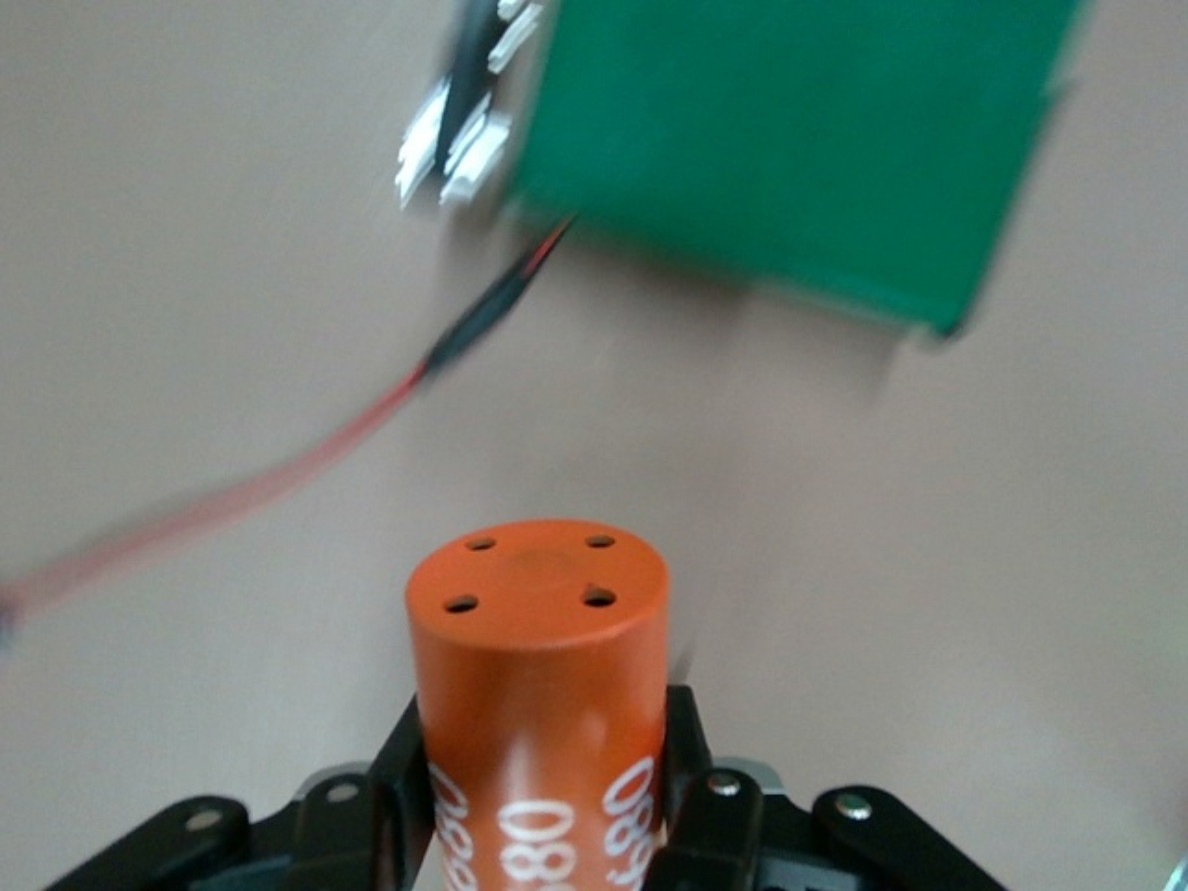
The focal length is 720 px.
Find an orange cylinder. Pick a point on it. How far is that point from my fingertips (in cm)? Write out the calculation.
Where the fingertips would meet: at (554, 725), depth ~ 16.4 cm
Orange cylinder: at (539, 617), depth ~ 11.4 cm
Forward = object depth - fingertip depth = 11.4 - 16.4 = -5.0 cm
Right of the fingertips ~ 0.1 cm
Down from the fingertips ~ -3.6 cm
Straight-line distance = sqrt(forward**2 + right**2 + down**2) = sqrt((-5.0)**2 + 0.1**2 + (-3.6)**2) = 6.2 cm
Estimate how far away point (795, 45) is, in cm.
20.4
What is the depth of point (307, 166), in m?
0.254
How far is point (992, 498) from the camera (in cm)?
32.8
